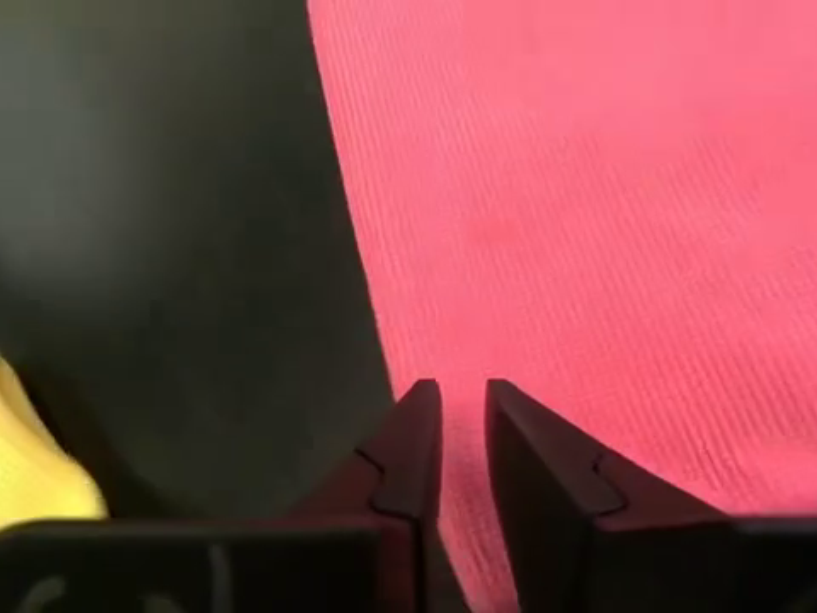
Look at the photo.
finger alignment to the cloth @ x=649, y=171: 2 inches right and 2 inches up
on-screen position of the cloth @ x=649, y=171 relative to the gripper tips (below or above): above
